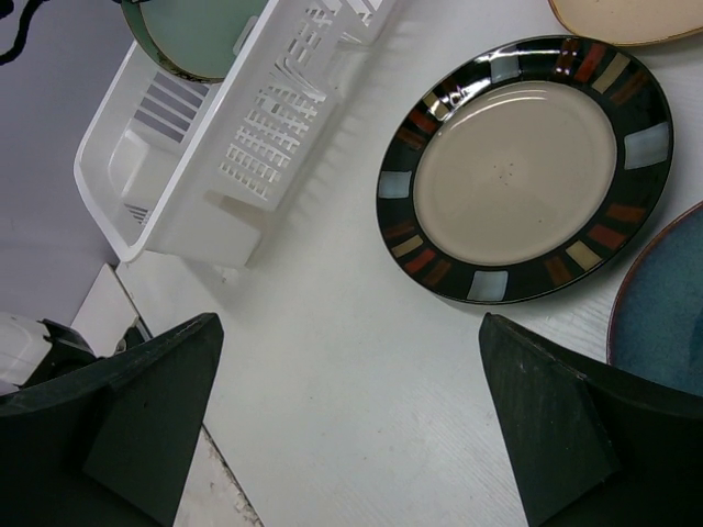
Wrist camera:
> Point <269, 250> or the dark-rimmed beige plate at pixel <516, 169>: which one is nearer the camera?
The dark-rimmed beige plate at pixel <516, 169>
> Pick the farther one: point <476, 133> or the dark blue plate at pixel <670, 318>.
Point <476, 133>
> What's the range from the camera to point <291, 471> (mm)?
393 mm
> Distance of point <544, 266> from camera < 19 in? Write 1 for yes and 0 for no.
1
